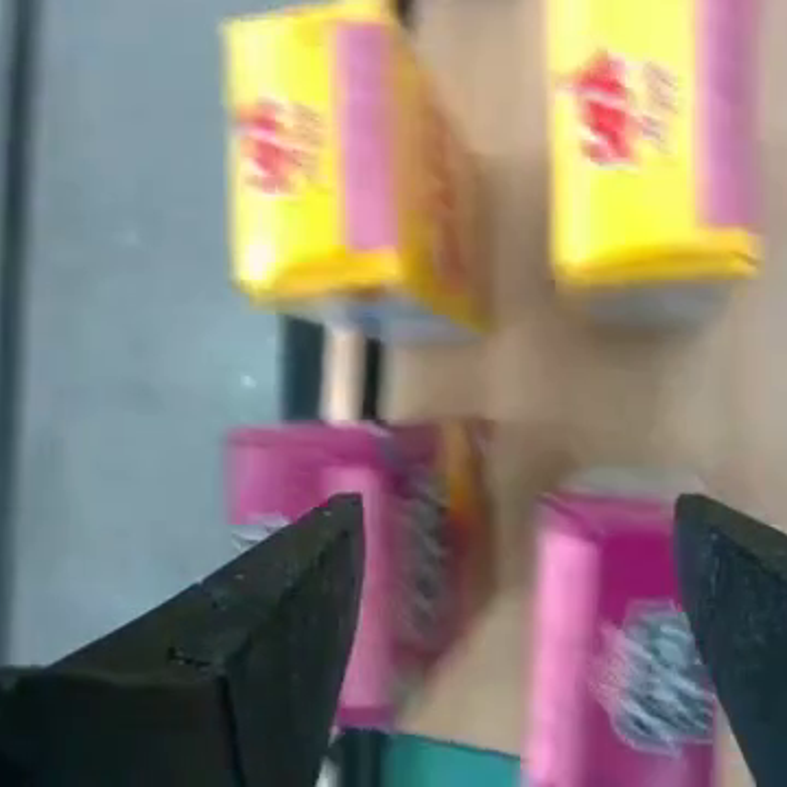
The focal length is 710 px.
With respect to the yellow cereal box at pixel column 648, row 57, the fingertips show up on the left side of the frame.
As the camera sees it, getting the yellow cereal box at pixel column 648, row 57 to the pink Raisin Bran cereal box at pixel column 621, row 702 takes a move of 0.2 in to the left, 5.3 in down and 0.1 in forward.
